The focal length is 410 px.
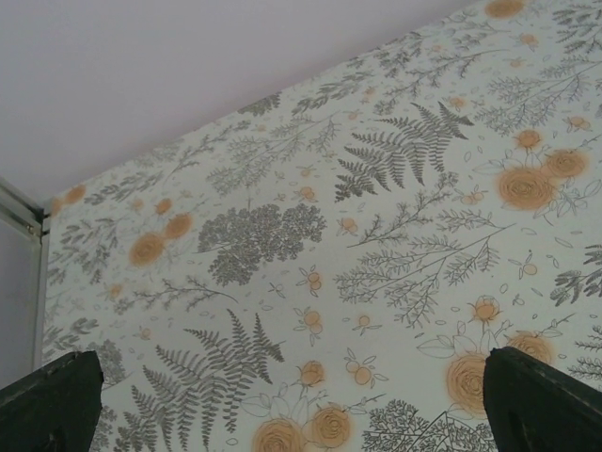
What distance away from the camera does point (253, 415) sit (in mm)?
306

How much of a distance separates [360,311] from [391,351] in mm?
40

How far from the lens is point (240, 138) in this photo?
18.87 inches

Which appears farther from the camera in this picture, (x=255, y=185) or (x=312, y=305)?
(x=255, y=185)

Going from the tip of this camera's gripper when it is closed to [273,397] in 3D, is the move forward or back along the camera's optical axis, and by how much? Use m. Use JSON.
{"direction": "forward", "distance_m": 0.214}

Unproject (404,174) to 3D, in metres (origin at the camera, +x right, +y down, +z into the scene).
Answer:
(0.098, -0.049, 0.392)

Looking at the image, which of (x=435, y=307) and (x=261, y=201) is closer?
(x=435, y=307)

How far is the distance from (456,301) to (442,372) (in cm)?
5.5

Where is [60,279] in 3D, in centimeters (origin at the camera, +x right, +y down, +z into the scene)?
(-26.3, 5.8, 43.1)

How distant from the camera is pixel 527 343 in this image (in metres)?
0.29

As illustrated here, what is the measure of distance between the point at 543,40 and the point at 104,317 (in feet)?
1.76

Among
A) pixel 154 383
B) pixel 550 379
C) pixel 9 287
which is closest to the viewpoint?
pixel 550 379

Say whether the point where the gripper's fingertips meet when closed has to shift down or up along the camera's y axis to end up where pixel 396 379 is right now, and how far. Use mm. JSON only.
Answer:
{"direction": "down", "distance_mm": 77}

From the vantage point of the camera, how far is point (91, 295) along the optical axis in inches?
16.06

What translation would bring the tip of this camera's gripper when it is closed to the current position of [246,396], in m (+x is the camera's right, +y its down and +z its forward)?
(-0.040, 0.099, 0.220)

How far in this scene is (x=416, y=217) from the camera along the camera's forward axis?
1.196ft

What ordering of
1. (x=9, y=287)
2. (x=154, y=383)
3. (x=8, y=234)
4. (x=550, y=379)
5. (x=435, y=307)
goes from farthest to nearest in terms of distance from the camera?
(x=8, y=234) > (x=9, y=287) > (x=154, y=383) > (x=435, y=307) > (x=550, y=379)

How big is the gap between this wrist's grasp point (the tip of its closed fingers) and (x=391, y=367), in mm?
228

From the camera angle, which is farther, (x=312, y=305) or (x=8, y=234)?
(x=8, y=234)

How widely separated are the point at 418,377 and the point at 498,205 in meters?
0.16

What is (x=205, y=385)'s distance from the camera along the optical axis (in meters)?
0.33

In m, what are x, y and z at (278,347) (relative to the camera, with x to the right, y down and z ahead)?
(-0.018, 0.098, 0.330)

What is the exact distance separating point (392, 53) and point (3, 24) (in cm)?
41.0

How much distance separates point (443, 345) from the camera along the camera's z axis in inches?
11.87

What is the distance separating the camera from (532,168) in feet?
1.19

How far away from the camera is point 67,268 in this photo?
43.6 centimetres

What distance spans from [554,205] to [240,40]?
1.164 feet
